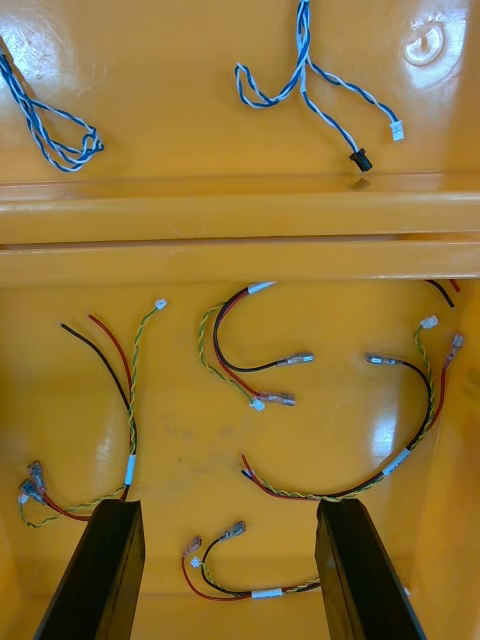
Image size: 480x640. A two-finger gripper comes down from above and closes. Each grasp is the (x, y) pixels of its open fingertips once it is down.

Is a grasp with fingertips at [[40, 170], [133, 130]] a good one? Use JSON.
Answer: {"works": false, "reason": "slips"}

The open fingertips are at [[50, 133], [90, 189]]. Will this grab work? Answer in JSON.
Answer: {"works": false, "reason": "slips"}

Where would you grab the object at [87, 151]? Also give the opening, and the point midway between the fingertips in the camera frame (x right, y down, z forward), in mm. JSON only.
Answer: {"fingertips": [[64, 117], [102, 185]], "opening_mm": 34, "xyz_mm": [-71, -81, 189]}

